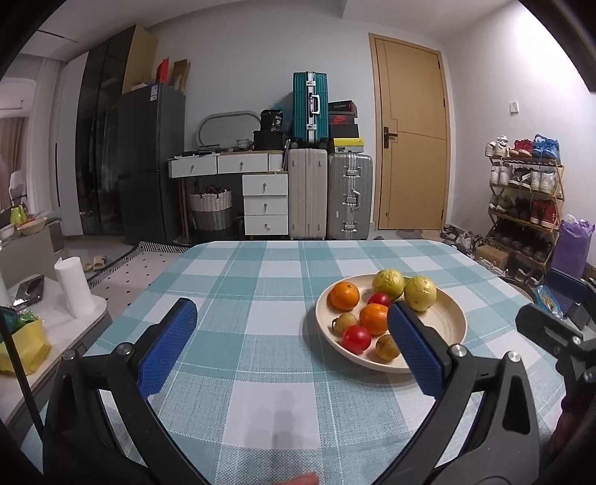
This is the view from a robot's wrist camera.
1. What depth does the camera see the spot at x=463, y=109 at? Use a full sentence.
From where the picture was taken, the spot at x=463, y=109 is about 188 centimeters away.
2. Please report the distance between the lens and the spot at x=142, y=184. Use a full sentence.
From the viewpoint of this photo, the spot at x=142, y=184 is 173 centimeters away.
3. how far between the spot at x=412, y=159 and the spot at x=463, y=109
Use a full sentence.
The real-world distance between the spot at x=412, y=159 and the spot at x=463, y=109 is approximately 104 centimeters.
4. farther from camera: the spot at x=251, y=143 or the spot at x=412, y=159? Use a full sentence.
Of the pair the spot at x=251, y=143 and the spot at x=412, y=159, the one farther out is the spot at x=412, y=159.
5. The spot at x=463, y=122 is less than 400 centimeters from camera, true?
Yes.
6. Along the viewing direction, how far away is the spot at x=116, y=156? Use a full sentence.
Looking through the camera, the spot at x=116, y=156 is about 172 centimeters away.
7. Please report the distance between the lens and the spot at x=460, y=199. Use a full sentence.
The photo places the spot at x=460, y=199 at a depth of 216 centimeters.
